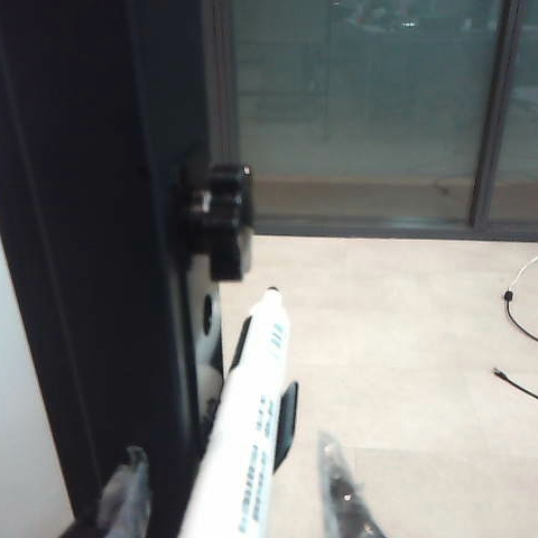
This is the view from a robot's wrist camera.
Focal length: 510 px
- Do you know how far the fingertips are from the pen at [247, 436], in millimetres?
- 9 mm
